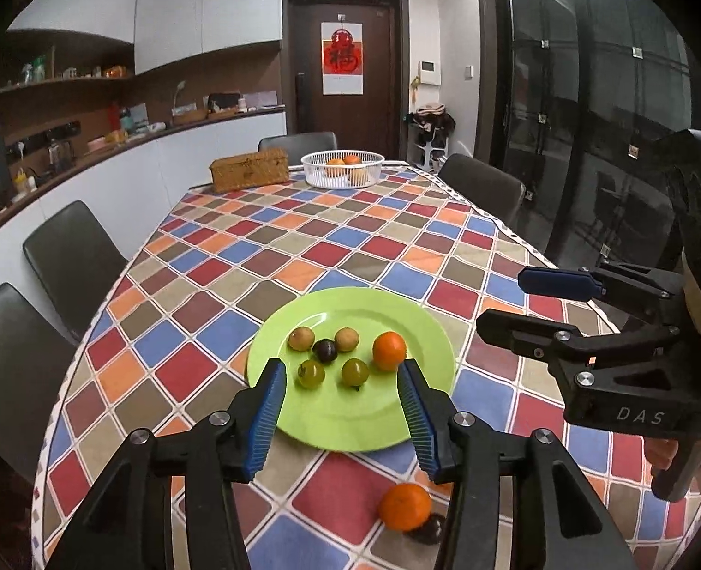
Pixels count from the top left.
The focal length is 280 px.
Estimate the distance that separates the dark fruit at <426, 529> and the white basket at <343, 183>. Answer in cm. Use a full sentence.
The straight-line distance between the dark fruit at <426, 529> and the white basket at <343, 183> is 81.9 centimeters.

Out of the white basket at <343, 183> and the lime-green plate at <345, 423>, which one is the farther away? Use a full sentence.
Of the white basket at <343, 183> and the lime-green plate at <345, 423>, the one farther from the camera is the white basket.

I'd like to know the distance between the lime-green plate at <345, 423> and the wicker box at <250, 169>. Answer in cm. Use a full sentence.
The lime-green plate at <345, 423> and the wicker box at <250, 169> are 81.6 centimeters apart.

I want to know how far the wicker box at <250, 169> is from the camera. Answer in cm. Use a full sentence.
Judging by eye, the wicker box at <250, 169> is 80.8 centimeters from the camera.

